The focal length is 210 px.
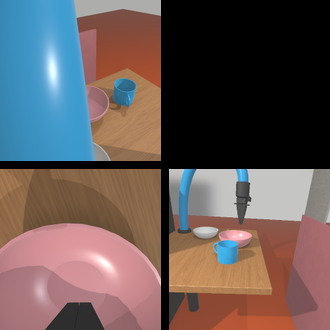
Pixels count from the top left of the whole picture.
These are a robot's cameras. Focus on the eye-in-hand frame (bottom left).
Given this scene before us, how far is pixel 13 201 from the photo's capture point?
24.1 centimetres

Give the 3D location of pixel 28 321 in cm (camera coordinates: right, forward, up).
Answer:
(-6.4, 26.2, -9.0)

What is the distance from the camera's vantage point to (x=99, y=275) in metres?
0.256

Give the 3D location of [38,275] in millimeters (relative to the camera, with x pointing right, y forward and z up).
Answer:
(-51, 258, -32)

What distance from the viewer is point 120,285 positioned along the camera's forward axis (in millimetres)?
252

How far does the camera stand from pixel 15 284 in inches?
9.69

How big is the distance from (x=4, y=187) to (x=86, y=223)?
10.0 centimetres

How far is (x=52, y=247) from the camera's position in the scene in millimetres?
238

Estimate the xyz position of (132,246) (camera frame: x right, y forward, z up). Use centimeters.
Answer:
(4.5, 17.9, 0.3)

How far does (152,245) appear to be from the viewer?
0.245 m

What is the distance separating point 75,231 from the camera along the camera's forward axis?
0.213 meters

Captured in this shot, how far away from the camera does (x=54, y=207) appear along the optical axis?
24.0cm

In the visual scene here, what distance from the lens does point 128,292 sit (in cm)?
24.8
